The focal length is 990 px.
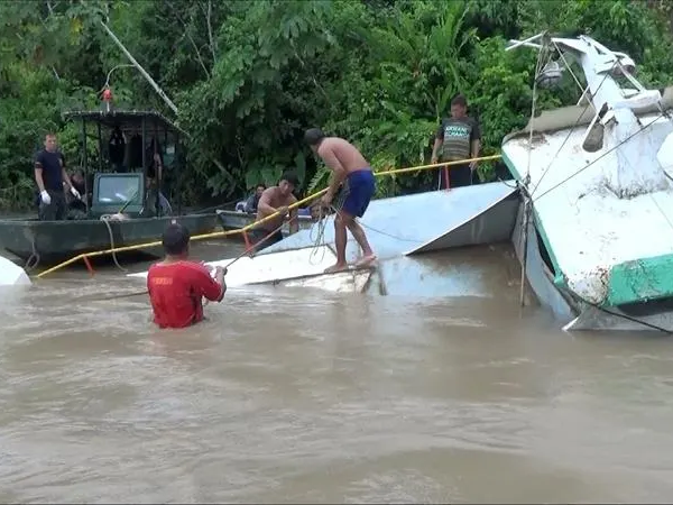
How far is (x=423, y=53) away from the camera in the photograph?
16.7m

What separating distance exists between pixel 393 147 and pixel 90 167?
15.7 feet

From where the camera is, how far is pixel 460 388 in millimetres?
5892

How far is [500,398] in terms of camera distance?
5.66m

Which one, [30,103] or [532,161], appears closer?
[532,161]

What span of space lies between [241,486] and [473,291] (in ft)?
17.3

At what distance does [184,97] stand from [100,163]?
5192 mm

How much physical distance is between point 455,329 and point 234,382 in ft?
7.40

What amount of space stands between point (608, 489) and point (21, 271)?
761 cm

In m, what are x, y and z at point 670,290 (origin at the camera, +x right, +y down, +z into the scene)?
(2.39, 0.27, 7.10)

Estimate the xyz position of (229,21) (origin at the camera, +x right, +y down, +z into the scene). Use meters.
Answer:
(-2.04, -4.39, 18.85)

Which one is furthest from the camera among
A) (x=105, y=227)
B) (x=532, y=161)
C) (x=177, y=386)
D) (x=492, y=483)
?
(x=105, y=227)

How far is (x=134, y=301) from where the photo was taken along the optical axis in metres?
9.19

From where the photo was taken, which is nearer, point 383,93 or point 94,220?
point 94,220

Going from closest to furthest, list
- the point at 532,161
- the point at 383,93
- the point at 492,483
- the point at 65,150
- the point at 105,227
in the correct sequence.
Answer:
the point at 492,483 < the point at 532,161 < the point at 105,227 < the point at 383,93 < the point at 65,150

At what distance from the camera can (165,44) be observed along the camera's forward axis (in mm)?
20820

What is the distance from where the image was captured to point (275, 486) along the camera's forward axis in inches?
166

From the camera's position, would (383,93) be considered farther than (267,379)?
Yes

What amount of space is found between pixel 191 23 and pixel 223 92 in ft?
10.8

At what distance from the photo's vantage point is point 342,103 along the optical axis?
18.1 metres

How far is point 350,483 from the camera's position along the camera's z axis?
4242 mm

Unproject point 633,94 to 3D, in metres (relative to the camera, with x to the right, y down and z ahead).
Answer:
(2.67, -1.42, 8.92)

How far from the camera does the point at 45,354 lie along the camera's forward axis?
22.6 ft
